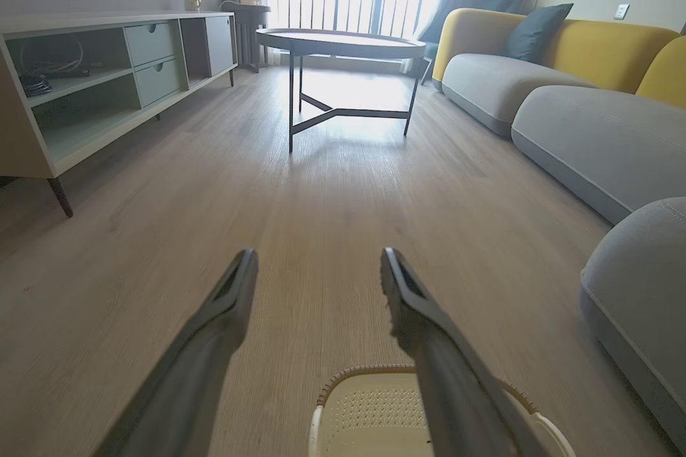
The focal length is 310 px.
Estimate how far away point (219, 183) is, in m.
1.17
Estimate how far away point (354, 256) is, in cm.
86.1
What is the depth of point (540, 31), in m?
2.04
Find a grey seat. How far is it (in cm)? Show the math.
Position in the image: (659, 273)
Edges: (658, 201), (658, 419)
Span in pixels = 419 - 201 = 218 px
Real span ≈ 37.3 cm
Distance = focal length × real span / span in pixels = 310 × 37.3 / 218 = 53.0 cm
